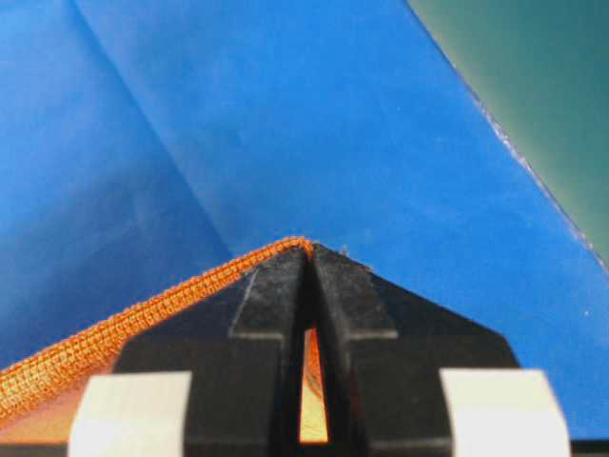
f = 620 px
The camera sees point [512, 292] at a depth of 12.7 inches.
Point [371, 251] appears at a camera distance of 13.0 inches.
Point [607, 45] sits 14.9 inches from the camera.
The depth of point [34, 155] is 13.5 inches.
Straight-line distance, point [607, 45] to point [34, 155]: 13.6 inches.
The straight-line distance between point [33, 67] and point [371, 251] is 8.7 inches.
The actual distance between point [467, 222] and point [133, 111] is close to 7.8 inches.
